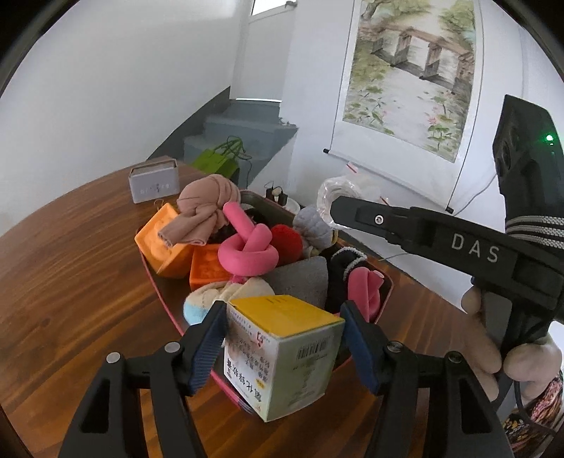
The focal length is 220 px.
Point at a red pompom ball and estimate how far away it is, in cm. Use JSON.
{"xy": [286, 240], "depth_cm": 19.2}
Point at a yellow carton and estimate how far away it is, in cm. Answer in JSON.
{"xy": [282, 342], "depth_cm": 7.7}
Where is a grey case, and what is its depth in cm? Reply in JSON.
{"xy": [153, 180], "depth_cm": 36.3}
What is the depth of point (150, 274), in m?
0.17
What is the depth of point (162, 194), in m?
0.39
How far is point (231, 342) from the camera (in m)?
0.10
